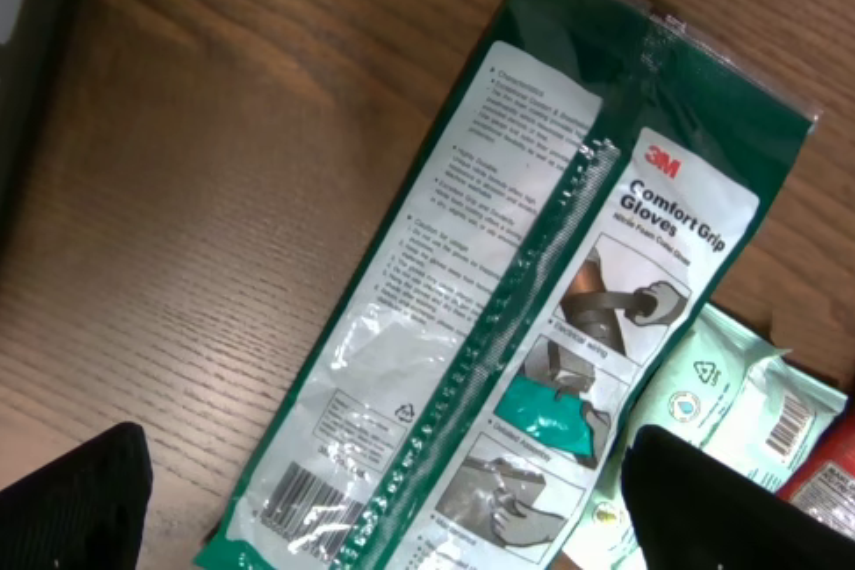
How far off are the gripper fingertips from the pale green wipes packet at pixel [713, 404]? Tell me briefly.
Answer:
Measured from the fingertips, the pale green wipes packet at pixel [713, 404] is 19.7 cm away.
